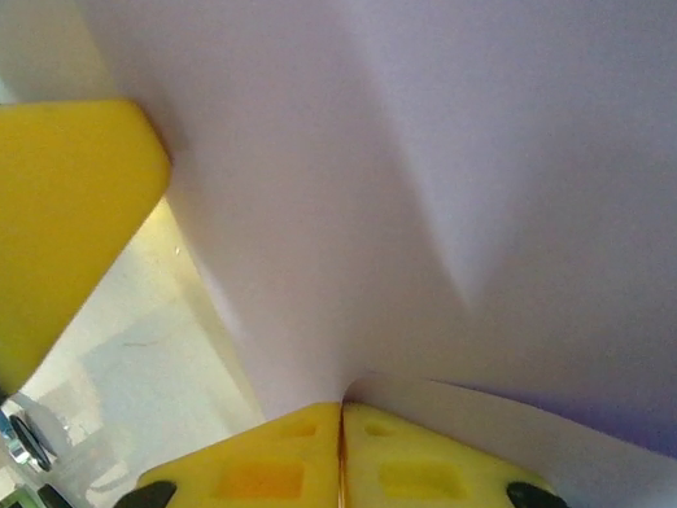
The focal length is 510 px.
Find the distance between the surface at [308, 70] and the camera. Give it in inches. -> 2.4 inches
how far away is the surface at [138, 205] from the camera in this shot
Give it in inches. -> 2.9 inches
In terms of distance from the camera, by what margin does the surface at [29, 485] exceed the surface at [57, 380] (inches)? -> 10.9 inches
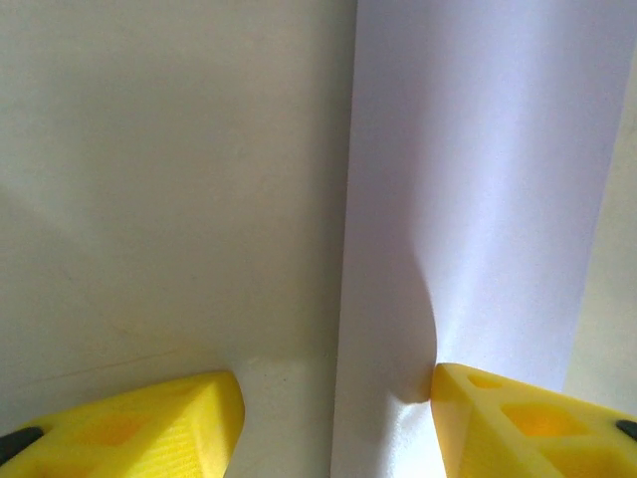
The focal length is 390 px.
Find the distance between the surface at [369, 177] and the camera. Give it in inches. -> 3.3 inches
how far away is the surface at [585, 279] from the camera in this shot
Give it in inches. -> 4.9 inches
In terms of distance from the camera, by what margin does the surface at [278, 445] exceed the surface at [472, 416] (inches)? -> 1.1 inches
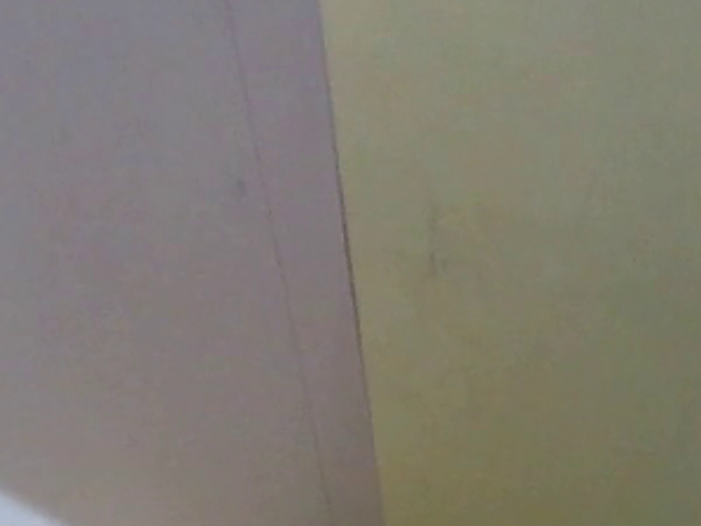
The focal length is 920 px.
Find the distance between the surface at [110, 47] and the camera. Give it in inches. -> 2.9 inches
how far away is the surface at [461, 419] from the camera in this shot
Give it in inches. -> 2.7 inches
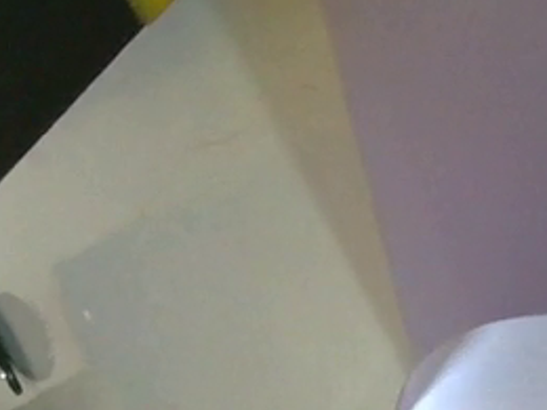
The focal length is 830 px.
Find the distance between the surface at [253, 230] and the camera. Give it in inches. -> 6.9 inches
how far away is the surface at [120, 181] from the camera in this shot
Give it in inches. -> 8.6 inches
